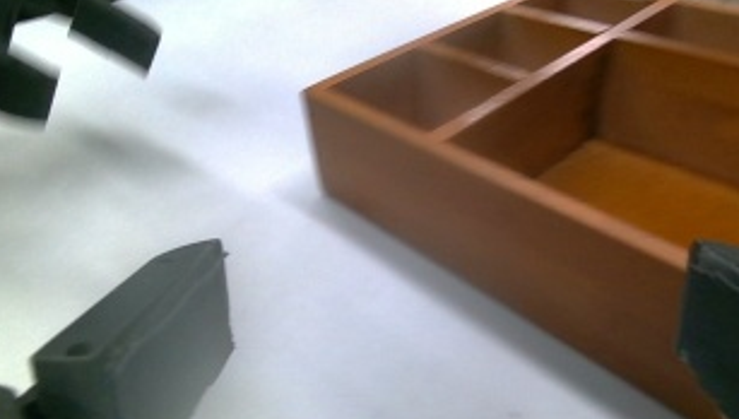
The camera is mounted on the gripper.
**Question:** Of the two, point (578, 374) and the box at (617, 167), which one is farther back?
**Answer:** The box at (617, 167).

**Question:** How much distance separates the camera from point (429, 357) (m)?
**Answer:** 0.166 metres.

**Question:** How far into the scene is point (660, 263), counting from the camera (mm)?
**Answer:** 121 millimetres.

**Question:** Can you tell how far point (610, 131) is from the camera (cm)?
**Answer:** 24.9 centimetres.

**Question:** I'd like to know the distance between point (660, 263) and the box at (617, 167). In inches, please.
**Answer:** 4.8 inches.

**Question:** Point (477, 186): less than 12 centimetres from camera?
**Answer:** No.

